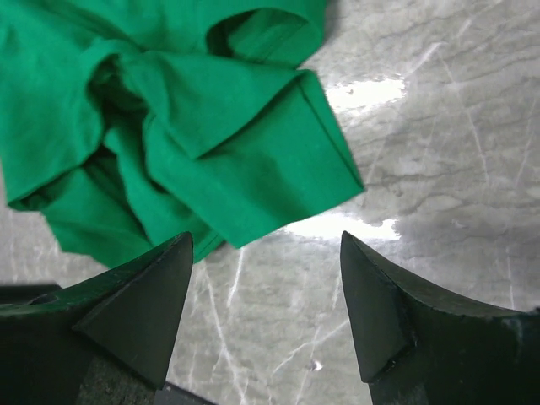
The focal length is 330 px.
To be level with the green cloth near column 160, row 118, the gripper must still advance 9 centimeters.
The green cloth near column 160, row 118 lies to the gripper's left.
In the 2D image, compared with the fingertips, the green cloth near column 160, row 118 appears higher.
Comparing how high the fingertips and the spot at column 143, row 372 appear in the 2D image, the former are higher.
